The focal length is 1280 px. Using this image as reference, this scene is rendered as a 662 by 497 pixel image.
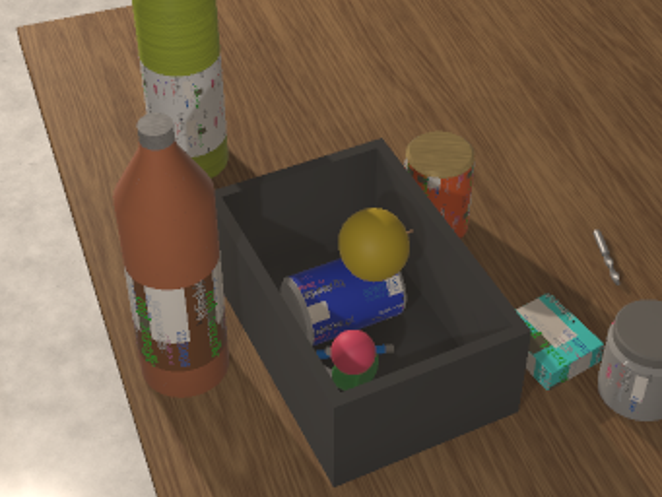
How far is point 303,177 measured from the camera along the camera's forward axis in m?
1.319

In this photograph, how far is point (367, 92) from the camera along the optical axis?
5.235 feet

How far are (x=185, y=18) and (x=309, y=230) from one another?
0.849 ft

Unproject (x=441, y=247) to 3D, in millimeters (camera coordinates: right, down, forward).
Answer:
(109, -1, 1260)

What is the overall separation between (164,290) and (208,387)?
0.153 meters

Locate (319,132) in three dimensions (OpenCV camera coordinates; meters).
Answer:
(-0.014, -0.140, 1.540)

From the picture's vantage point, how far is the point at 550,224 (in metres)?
1.429

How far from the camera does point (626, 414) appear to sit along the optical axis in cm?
122.9

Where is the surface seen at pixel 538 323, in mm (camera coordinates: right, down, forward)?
(210, 76, 1288)

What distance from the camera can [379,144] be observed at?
134.2cm

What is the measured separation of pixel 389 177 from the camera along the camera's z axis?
1.332 metres

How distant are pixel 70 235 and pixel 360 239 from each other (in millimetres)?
1625

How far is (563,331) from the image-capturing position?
4.200 feet

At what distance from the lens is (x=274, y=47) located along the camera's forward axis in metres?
1.661

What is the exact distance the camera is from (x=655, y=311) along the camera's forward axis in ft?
3.968
